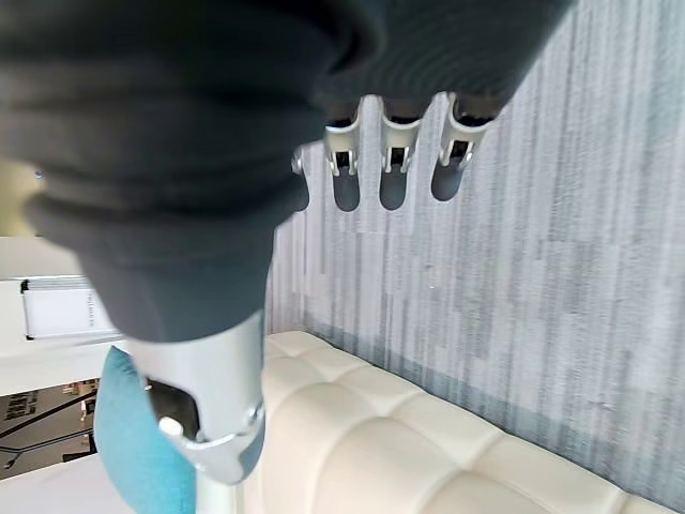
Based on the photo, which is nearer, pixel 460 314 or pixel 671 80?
pixel 671 80

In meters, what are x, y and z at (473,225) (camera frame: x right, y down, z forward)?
(0.328, -0.112, 0.756)

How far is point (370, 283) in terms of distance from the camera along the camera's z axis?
101.8 centimetres

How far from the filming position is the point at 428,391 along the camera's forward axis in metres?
0.875

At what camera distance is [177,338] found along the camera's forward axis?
0.199 ft

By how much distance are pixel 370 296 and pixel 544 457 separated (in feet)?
1.836

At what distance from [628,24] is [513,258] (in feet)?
1.368

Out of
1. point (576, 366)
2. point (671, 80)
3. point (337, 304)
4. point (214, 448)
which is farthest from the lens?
point (337, 304)

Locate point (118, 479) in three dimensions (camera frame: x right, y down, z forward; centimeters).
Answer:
(-53.5, 52.3, 87.5)

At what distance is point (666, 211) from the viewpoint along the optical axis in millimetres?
513

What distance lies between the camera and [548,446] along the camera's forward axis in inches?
26.05

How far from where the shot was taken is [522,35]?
0.067 m

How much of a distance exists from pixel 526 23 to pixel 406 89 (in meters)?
0.024

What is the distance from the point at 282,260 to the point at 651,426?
46.38 inches

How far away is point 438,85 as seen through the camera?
0.247ft

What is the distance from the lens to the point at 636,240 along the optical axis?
543mm

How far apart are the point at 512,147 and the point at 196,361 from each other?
0.787 m

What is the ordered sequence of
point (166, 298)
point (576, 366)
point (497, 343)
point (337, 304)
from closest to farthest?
point (166, 298) < point (576, 366) < point (497, 343) < point (337, 304)

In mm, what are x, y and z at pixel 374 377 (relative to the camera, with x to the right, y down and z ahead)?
(121, 257, 856)

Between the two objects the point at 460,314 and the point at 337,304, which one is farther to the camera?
the point at 337,304

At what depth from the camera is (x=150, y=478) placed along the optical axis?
0.787 metres

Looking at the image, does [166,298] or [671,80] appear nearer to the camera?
[166,298]

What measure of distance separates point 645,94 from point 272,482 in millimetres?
964
